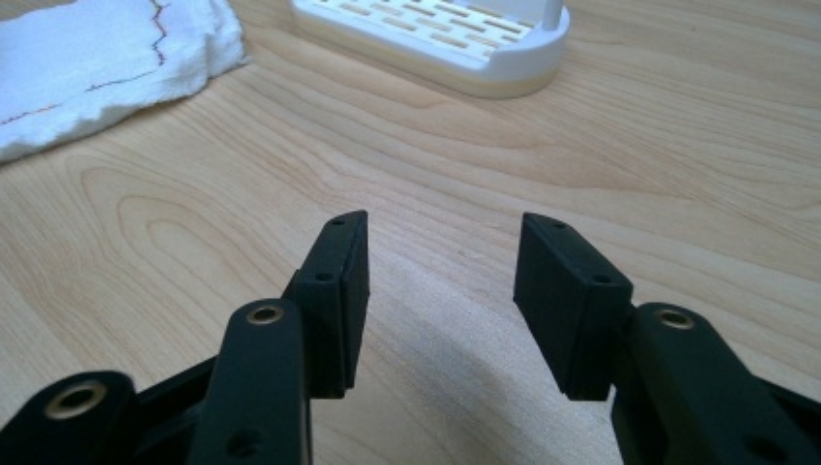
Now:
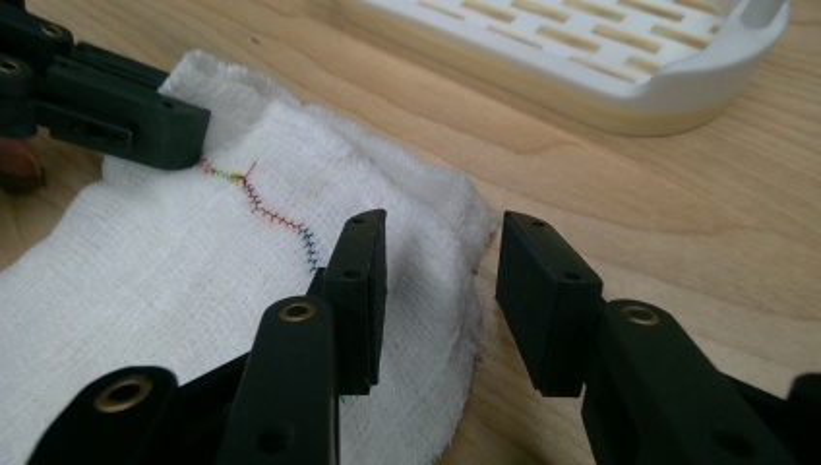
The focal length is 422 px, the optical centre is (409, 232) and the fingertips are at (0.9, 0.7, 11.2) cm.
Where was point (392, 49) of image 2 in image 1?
[332, 47]
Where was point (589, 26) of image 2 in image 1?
[447, 18]
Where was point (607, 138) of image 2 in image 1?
[473, 100]
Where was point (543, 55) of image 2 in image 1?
[421, 39]
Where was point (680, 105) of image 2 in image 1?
[510, 73]
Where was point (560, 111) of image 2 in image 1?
[440, 81]
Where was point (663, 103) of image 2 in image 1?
[502, 72]
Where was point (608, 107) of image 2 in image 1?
[468, 76]
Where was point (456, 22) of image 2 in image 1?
[362, 18]
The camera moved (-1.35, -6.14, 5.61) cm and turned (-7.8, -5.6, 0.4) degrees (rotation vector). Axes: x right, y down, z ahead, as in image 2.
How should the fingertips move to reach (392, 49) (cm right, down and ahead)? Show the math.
In image 1: (332, 47)
Lens distortion: small
With the camera's turn undone = (332, 47) rotated by (7.8, 5.6, -0.4) degrees = (368, -23)
Shift in y = -23 - 49 = -72 px
Pixels from centre = -23 - 232 = -255 px
Depth = (focal length * move down - pixels from centre * move ahead) / shift = (422 * (-6.14) - (-255) * 5.61) / (-72) = (-2591.08 - (-1430.55)) / (-72) = -1160.53 / (-72) = 16.1 cm
Right of the camera = (x - centre x) * depth / focal length = (392 - 409) * 16.1 / 422 = -0.6 cm
Down from the camera = (y - centre y) * depth / focal length = (49 - 232) * 16.1 / 422 = -7.0 cm
From the fingertips = (right, down, depth) - fingertips = (-0.6, -7.0, 16.1) - (0.9, 0.7, 11.2) = (-1.5, -7.7, 4.9) cm
Between the fingers? no
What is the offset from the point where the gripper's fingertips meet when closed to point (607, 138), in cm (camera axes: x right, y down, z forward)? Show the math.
In image 1: (473, 100)
Lens distortion: small
With the camera's turn undone = (473, 100) rotated by (7.8, 5.6, -0.4) degrees = (520, 29)
Shift in y = 29 - 138 = -109 px
Pixels from centre = 29 - 232 = -203 px
Depth = (focal length * move down - pixels from centre * move ahead) / shift = (422 * (-6.14) - (-203) * 5.61) / (-109) = (-2591.08 - (-1138.83)) / (-109) = -1452.25 / (-109) = 13.3 cm
Right of the camera = (x - centre x) * depth / focal length = (607 - 409) * 13.3 / 422 = 6.2 cm
Down from the camera = (y - centre y) * depth / focal length = (138 - 232) * 13.3 / 422 = -3.0 cm
From the fingertips = (right, down, depth) - fingertips = (6.2, -3.0, 13.3) - (0.9, 0.7, 11.2) = (5.3, -3.7, 2.1) cm
Between the fingers? no
